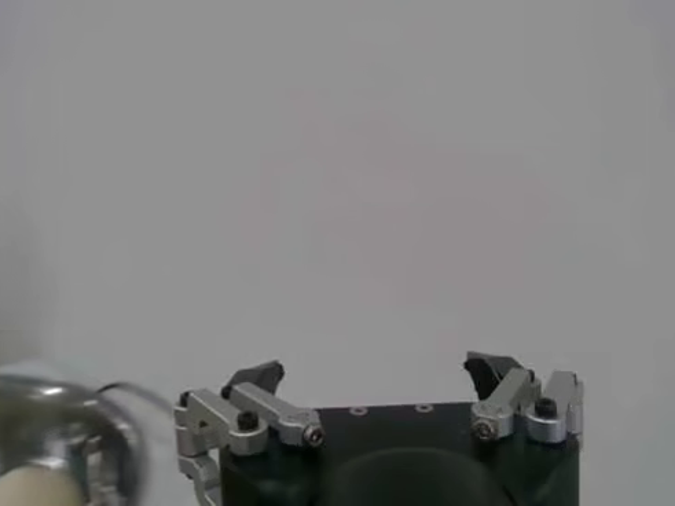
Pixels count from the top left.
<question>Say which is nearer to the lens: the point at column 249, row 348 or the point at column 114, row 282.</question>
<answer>point at column 249, row 348</answer>
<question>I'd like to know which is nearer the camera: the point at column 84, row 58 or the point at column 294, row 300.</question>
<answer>point at column 294, row 300</answer>
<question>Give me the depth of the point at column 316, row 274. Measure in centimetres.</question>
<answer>45.5</answer>
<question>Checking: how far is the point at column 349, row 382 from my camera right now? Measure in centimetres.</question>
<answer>45.1</answer>
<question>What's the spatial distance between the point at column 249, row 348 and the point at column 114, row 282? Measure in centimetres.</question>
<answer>28.1</answer>
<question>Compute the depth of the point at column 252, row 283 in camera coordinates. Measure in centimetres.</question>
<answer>51.1</answer>
